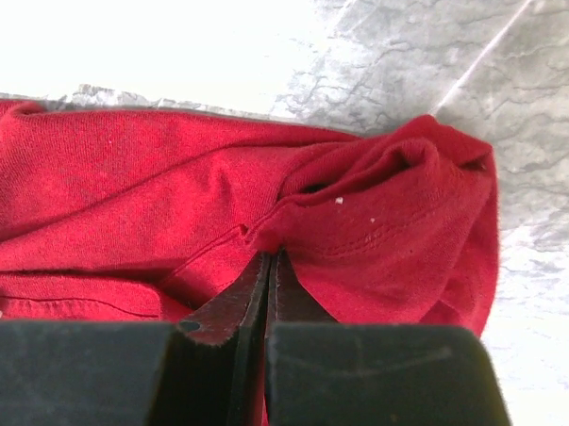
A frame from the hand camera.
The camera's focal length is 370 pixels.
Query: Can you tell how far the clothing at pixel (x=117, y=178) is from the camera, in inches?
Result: 5.4 in
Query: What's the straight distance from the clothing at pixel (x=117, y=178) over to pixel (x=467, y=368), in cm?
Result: 13.4 cm
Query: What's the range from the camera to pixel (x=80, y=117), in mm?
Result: 123 mm
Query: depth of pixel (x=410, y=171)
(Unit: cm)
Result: 10.8 cm
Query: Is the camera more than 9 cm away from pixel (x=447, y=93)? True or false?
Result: True
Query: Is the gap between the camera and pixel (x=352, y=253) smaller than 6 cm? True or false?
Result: False
